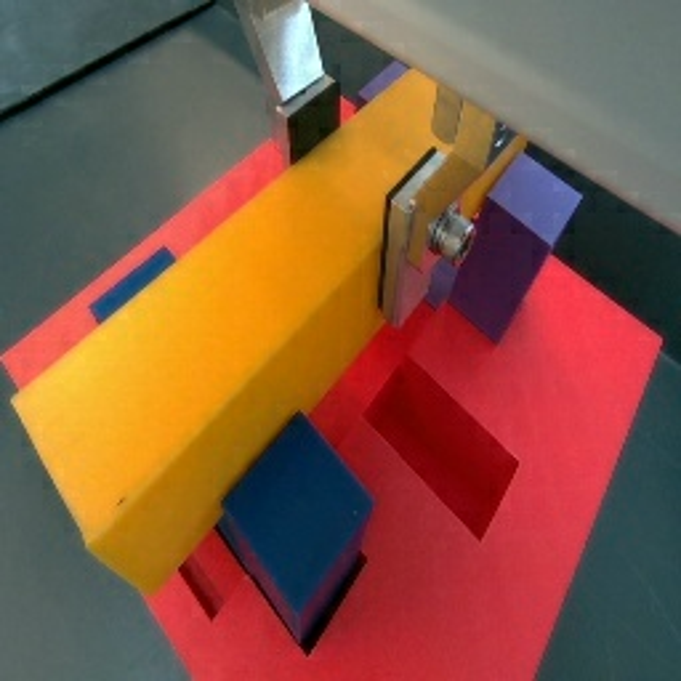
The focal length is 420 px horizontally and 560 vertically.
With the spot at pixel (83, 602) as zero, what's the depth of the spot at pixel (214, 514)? -8.0 cm
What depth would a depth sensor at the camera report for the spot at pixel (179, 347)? 9.9 cm
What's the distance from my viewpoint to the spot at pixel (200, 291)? 10.7 cm
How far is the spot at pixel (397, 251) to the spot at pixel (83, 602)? 19.4 cm
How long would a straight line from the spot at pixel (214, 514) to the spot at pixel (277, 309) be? 4.7 cm
